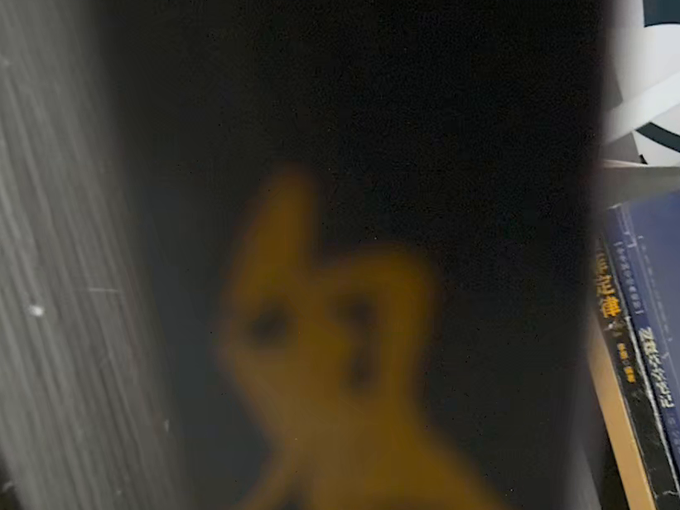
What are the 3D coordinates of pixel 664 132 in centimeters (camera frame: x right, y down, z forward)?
(30.4, -10.8, 49.7)

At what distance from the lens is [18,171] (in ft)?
0.481

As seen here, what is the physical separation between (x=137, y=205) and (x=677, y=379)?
8.99 inches

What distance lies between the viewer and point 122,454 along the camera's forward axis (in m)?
0.137

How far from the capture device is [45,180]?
15.0cm

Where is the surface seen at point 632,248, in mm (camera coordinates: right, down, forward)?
(130, -3, 233)

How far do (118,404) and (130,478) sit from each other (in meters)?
0.017

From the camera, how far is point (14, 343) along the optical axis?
13.3 centimetres

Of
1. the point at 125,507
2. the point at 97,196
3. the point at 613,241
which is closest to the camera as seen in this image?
the point at 125,507

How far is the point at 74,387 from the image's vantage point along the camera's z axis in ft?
0.449

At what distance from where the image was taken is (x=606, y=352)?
241 millimetres

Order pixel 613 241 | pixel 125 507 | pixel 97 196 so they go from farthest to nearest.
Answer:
1. pixel 613 241
2. pixel 97 196
3. pixel 125 507

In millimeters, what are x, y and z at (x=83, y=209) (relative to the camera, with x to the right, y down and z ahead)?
(-60, -9, 152)

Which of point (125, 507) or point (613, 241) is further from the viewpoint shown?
point (613, 241)

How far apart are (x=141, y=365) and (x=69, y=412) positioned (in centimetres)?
1.9

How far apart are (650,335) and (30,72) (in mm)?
232

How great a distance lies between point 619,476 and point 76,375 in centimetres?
27.1

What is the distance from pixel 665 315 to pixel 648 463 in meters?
0.065

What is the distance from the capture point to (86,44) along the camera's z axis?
169 mm

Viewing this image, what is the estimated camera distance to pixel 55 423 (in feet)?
0.433

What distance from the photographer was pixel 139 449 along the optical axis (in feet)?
0.459

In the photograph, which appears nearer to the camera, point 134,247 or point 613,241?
point 134,247

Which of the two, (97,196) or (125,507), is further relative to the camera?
(97,196)
